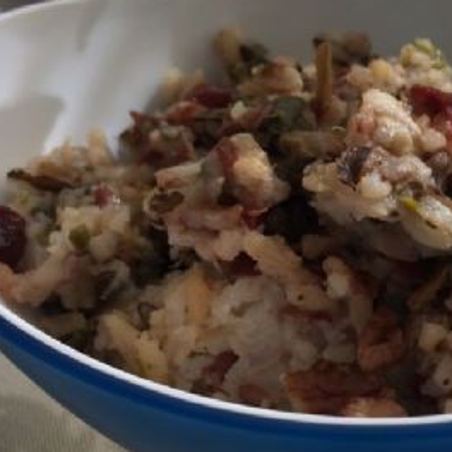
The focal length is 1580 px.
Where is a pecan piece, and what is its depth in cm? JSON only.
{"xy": [329, 387], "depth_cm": 25.4}
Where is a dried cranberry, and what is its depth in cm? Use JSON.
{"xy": [449, 110], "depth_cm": 27.3}
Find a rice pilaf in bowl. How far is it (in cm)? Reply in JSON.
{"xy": [372, 235], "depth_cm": 26.0}
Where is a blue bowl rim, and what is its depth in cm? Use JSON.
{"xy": [423, 423], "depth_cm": 21.6}
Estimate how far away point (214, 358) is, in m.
0.26
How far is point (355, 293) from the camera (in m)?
0.26
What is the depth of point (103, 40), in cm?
32.4
